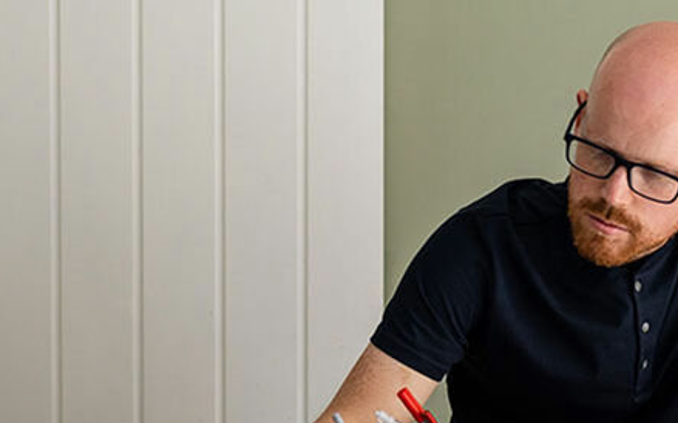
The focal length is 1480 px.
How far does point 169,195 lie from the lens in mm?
2868

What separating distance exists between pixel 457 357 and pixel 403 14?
3.02 feet

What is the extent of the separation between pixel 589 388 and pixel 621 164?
0.35 m

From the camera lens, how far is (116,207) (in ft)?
9.40

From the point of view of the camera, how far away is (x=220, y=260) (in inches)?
113

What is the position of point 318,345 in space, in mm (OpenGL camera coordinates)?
(-39, -259, -2881)

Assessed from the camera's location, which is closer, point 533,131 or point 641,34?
point 641,34

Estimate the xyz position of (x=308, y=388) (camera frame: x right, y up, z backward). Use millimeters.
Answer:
(-60, -345, -2888)

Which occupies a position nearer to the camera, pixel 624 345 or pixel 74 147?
pixel 624 345

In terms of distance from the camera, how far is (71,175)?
286 centimetres

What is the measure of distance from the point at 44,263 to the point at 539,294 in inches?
43.4

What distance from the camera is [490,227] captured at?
2237 mm

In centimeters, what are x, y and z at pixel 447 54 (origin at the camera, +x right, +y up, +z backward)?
(21, 30, -291)

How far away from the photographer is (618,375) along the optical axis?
2169 mm

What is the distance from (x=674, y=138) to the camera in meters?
2.04

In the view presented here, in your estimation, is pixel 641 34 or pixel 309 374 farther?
pixel 309 374

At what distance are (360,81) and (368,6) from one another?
14 cm

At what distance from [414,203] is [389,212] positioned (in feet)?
0.17

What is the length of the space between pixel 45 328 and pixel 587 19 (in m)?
1.21

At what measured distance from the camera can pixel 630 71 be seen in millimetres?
2068

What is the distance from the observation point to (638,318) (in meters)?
2.16
